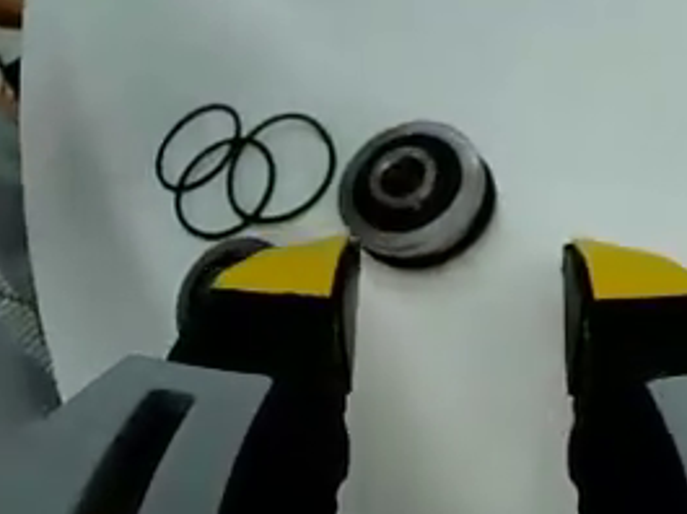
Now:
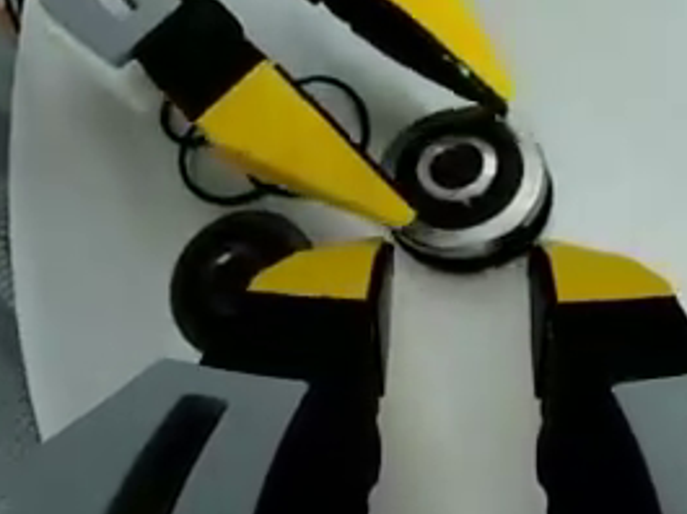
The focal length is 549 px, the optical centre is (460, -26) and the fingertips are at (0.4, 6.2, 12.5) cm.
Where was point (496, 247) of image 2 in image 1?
[450, 243]
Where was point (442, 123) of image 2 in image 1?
[390, 139]
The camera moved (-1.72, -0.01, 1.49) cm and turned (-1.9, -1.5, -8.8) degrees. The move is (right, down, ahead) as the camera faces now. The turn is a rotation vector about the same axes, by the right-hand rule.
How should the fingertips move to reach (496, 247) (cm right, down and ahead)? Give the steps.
Match in image 1: (450, 243)
Lens distortion: too large to triangulate
Depth ~ 11.3 cm
Right of the camera ~ 0.8 cm
Down from the camera ~ 6.2 cm
From the fingertips = (right, down, depth) - fingertips = (0.8, 6.2, 11.3) - (0.4, 6.2, 12.5) = (0.4, 0.0, -1.2) cm
Would closing now pinch that exact spot? yes
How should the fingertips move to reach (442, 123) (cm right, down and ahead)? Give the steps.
Match in image 1: (390, 139)
Lens distortion: small
Corrected for the turn = (390, 139) rotated by (1.9, 1.5, 8.8) degrees = (382, 108)
Disparity in x = 382 - 442 = -60 px
Pixels from centre = 382 - 460 = -78 px
Depth = (focal length * move right - pixels from centre * move ahead) / disparity = (549 * (-1.72) - (-78) * 1.49) / (-60) = (-944.28 - (-116.22)) / (-60) = -828.06 / (-60) = 13.8 cm
Right of the camera = (x - centre x) * depth / focal length = (442 - 460) * 13.8 / 549 = -0.5 cm
Down from the camera = (y - centre y) * depth / focal length = (123 - (-26)) * 13.8 / 549 = 3.7 cm
From the fingertips = (right, down, depth) - fingertips = (-0.5, 3.7, 13.8) - (0.4, 6.2, 12.5) = (-0.9, -2.5, 1.3) cm
Would closing now pinch that exact spot? no
